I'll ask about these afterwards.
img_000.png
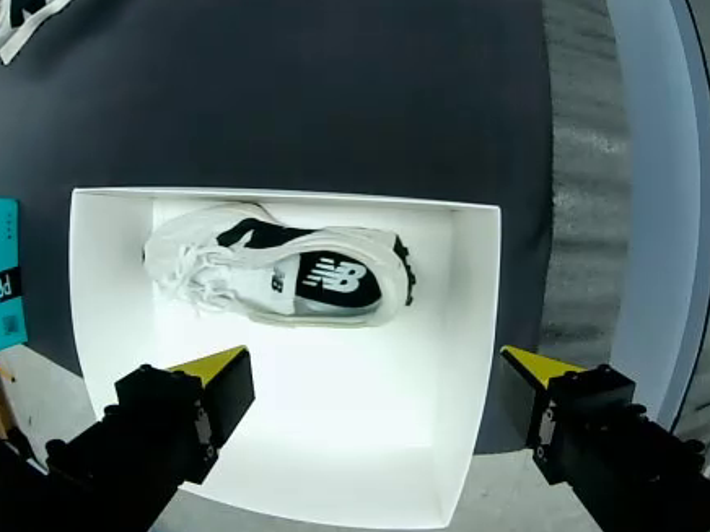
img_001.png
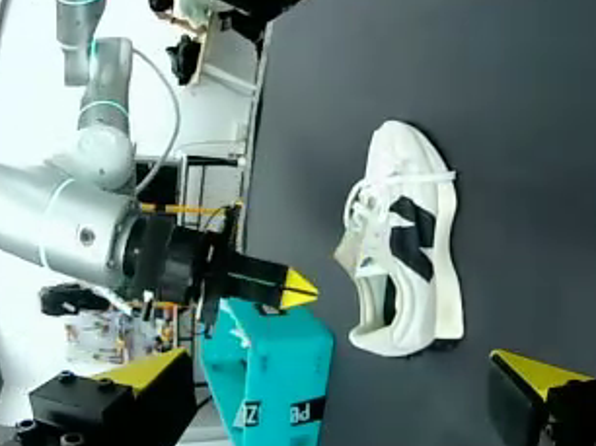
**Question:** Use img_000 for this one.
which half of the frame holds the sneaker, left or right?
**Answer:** left

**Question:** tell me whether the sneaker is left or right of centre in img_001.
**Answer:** right

